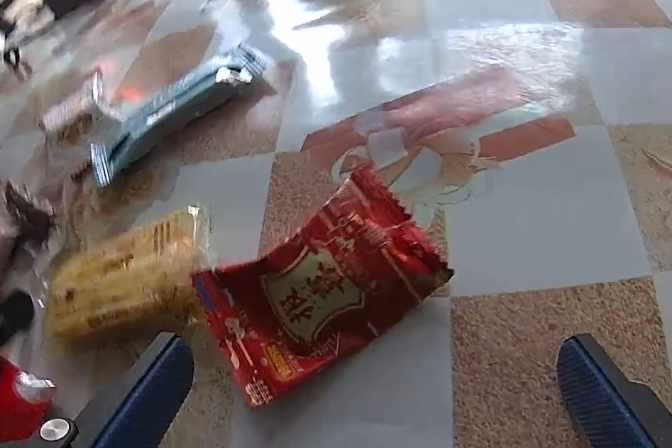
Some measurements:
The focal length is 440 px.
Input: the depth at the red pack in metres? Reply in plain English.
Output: Its depth is about 0.118 m.
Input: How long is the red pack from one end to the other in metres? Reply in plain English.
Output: Probably 0.070 m.
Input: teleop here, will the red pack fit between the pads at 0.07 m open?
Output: yes
